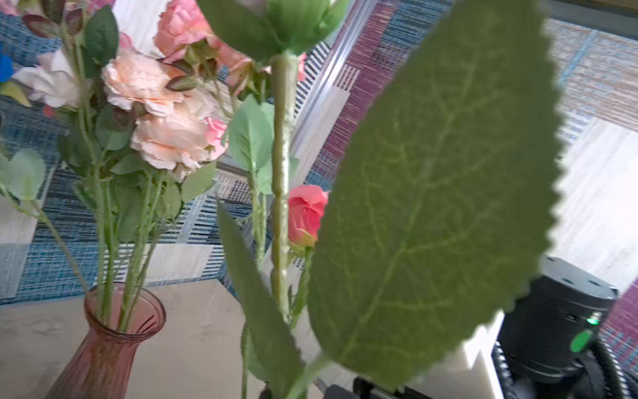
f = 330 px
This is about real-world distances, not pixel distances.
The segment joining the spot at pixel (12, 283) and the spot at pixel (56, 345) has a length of 0.136 m.
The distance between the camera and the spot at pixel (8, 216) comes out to 0.480 m.
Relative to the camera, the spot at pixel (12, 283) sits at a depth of 0.520 m.
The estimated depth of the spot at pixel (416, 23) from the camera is 0.825 m.
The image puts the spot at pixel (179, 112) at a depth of 0.320 m.
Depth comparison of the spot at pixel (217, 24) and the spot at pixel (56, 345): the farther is the spot at pixel (56, 345).
